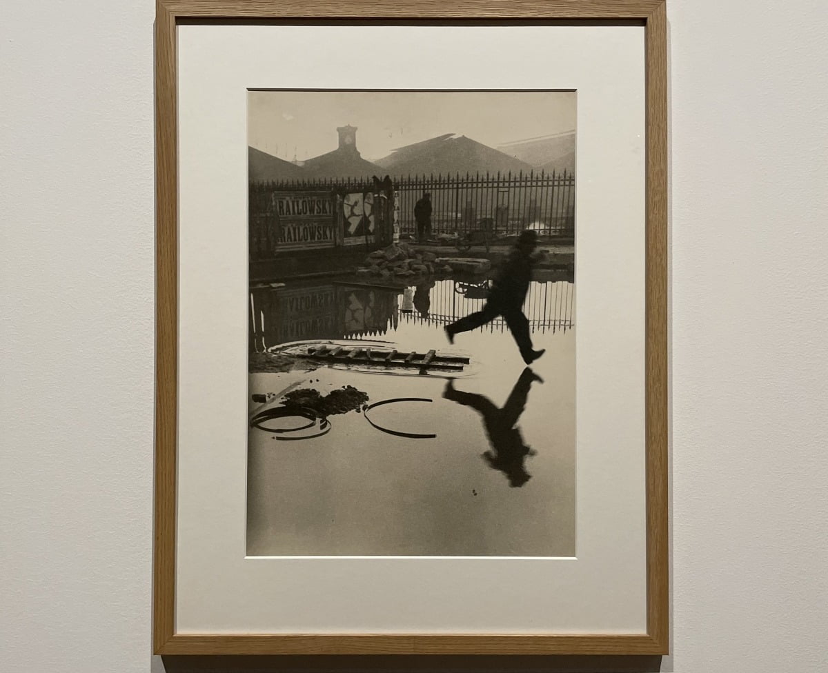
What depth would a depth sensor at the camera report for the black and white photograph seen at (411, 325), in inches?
I'd say 26.3 in.
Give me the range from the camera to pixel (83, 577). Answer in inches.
The depth is 26.7 in.
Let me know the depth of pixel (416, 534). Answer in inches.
Pixel (416, 534) sits about 26.3 in away.
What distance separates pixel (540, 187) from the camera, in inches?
26.1 in.
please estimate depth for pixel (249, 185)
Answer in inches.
26.2 in, roughly.
